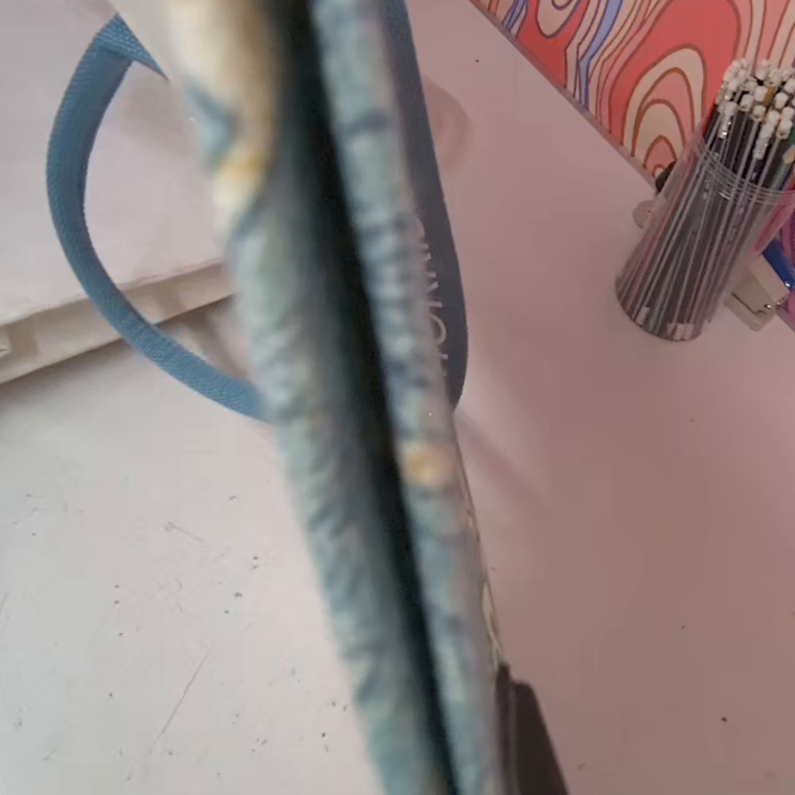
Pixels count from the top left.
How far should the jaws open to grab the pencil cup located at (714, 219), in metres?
Around 0.077 m.
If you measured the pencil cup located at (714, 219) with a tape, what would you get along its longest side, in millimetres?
Around 139 mm.
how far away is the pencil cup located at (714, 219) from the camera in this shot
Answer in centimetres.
Around 44.1 cm.
